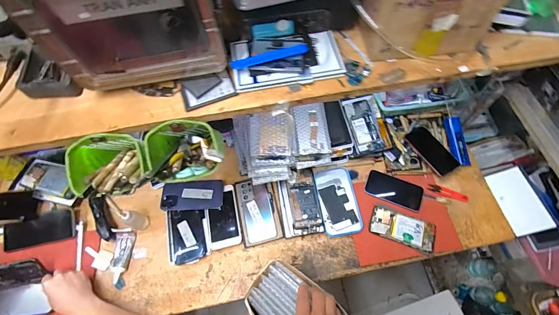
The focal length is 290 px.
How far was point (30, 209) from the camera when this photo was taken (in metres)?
0.82

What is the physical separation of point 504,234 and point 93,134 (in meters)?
0.91

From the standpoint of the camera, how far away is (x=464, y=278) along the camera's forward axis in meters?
1.25

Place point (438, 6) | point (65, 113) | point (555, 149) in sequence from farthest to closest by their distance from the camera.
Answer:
point (555, 149) > point (65, 113) > point (438, 6)

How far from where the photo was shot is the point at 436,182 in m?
0.78

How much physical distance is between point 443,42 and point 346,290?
1244 millimetres

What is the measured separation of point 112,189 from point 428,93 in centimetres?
86.5

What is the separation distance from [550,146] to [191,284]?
0.85 meters

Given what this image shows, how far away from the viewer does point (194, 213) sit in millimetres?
773

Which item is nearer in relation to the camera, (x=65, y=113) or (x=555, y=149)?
(x=65, y=113)

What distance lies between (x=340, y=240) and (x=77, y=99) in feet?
2.02

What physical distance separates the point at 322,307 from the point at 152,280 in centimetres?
45.3

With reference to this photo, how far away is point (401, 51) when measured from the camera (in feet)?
1.39

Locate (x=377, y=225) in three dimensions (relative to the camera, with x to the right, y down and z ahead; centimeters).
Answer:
(24.6, 17.0, 72.5)

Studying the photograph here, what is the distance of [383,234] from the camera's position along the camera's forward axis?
2.360ft

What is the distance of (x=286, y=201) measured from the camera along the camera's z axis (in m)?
0.77

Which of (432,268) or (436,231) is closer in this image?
(436,231)

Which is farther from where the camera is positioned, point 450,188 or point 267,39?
point 450,188

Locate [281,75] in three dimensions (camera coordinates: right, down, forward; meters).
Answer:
(0.004, -0.125, 0.435)

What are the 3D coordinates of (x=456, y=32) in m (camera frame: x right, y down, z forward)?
(0.262, -0.185, 0.410)

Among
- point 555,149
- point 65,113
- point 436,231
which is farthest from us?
point 436,231

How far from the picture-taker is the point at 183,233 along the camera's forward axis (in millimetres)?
745

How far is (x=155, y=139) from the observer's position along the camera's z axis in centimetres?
48.0
